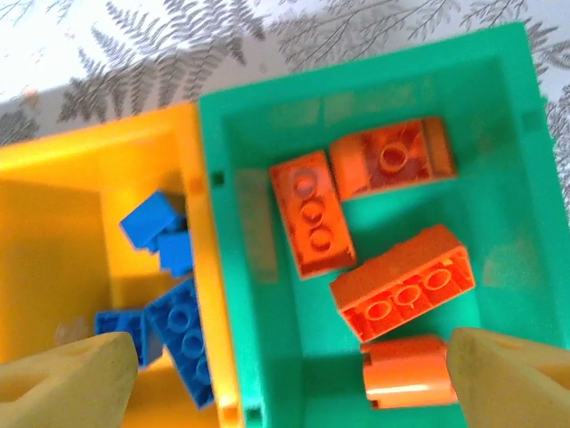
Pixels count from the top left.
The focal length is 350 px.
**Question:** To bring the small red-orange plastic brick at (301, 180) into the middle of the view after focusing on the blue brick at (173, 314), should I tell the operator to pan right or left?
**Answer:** Right.

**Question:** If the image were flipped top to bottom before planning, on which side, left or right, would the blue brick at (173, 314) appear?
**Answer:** Left.

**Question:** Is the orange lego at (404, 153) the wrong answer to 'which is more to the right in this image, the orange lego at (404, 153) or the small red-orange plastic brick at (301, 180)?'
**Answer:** No.

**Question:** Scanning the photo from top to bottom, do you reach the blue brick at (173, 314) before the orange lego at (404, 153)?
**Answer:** No.

